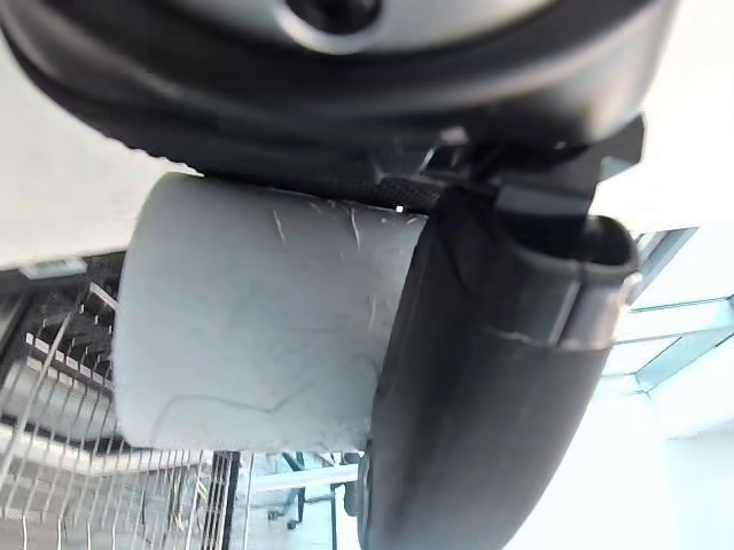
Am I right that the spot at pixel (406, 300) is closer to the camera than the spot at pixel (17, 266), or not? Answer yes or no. yes
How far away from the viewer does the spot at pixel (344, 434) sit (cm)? 8
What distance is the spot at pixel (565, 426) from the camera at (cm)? 6
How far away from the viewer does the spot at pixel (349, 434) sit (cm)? 8
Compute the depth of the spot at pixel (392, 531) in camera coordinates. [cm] 7
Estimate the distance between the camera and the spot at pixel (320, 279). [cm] 8
